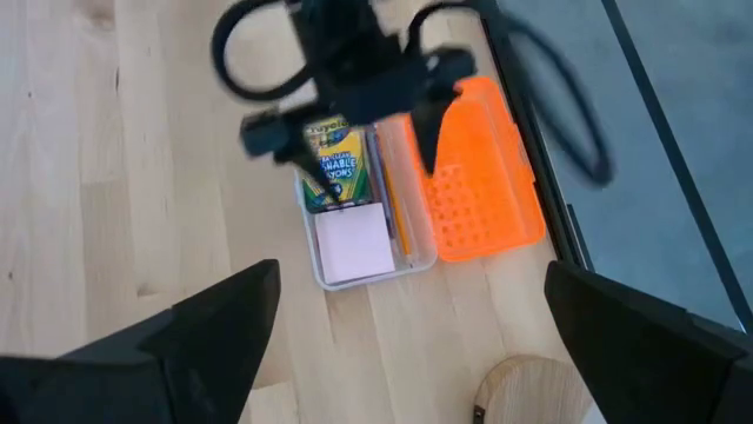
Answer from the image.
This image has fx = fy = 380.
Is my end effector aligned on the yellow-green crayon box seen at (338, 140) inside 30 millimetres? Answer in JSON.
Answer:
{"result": false}
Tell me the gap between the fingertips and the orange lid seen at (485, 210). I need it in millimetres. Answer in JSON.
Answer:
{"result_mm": 387}
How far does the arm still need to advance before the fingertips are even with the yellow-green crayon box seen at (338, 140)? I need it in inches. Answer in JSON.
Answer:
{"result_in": 12.6}
